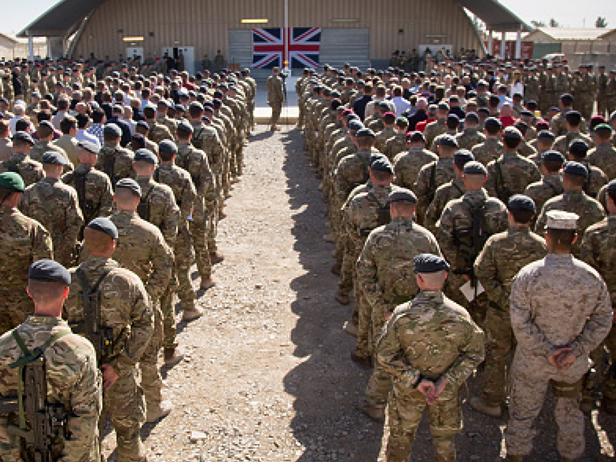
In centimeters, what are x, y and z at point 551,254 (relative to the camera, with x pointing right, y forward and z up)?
(171, 452, -16)

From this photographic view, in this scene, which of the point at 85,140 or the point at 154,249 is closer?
the point at 154,249

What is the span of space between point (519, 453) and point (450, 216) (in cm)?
211

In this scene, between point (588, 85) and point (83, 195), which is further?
point (588, 85)

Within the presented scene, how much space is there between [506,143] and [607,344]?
247cm

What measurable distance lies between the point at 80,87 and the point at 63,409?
51.8 ft

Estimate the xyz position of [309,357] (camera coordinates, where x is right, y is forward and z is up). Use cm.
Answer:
(1, 665, -134)

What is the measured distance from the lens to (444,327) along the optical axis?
417cm

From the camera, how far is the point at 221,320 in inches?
293

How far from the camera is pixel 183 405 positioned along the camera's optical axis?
5.70 metres

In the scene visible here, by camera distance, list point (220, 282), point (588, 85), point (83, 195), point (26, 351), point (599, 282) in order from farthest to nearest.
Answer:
point (588, 85) → point (220, 282) → point (83, 195) → point (599, 282) → point (26, 351)

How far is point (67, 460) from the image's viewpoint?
3.22 metres

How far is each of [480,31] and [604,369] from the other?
33589 mm

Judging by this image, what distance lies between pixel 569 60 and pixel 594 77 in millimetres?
11791

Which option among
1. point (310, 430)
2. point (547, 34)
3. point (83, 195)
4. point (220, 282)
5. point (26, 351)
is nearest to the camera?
point (26, 351)

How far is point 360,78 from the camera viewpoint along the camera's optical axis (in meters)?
18.2

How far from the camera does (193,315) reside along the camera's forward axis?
7460mm

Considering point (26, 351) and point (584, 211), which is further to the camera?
point (584, 211)

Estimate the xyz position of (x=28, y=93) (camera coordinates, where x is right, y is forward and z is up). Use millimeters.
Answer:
(-9521, 20372, 4687)

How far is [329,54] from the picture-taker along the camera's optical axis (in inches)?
1323

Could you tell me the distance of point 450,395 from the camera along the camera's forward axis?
14.0ft

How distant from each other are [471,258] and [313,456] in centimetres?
228

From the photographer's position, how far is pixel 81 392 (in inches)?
127
